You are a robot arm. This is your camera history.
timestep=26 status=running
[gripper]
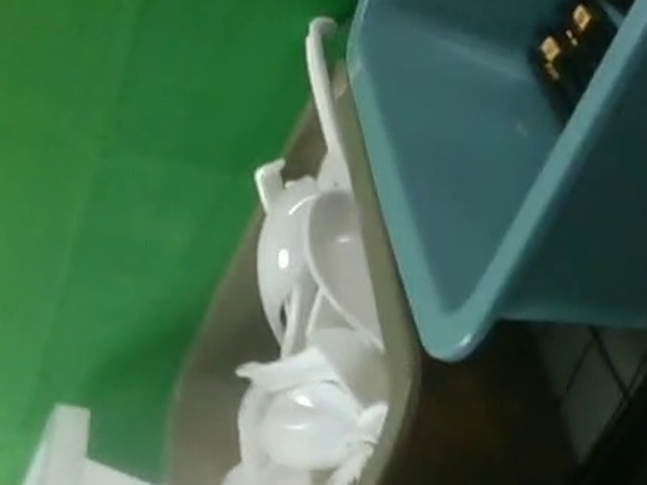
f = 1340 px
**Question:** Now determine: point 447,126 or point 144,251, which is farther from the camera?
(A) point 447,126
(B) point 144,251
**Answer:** (B) point 144,251

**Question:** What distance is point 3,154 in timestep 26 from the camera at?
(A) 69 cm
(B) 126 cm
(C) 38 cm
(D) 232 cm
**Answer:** (A) 69 cm

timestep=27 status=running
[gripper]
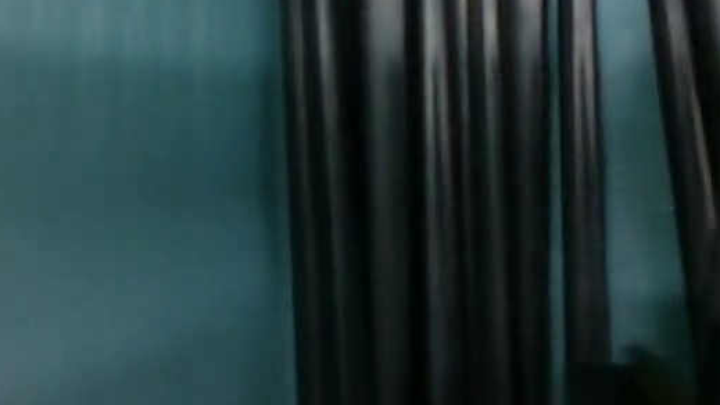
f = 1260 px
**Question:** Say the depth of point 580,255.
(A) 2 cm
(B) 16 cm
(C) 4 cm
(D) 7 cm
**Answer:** (B) 16 cm

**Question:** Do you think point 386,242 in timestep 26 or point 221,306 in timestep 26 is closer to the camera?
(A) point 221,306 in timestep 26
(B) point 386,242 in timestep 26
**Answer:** (B) point 386,242 in timestep 26

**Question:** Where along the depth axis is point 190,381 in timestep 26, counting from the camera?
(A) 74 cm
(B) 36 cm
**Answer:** (A) 74 cm

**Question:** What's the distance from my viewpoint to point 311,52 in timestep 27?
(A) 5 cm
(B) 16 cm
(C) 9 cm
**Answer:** (B) 16 cm

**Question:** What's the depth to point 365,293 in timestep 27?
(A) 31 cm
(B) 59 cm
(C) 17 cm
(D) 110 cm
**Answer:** (C) 17 cm

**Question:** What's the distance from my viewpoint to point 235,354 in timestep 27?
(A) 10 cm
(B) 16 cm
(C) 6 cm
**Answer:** (B) 16 cm

